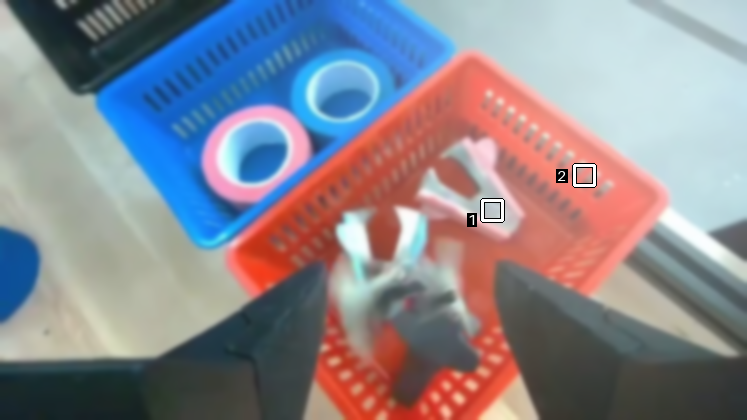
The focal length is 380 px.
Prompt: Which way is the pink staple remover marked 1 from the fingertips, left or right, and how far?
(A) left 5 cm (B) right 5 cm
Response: B

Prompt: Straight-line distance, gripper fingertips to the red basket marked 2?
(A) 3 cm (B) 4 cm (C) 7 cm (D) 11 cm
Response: D

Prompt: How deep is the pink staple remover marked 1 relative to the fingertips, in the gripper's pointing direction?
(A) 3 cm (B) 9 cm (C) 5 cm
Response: B

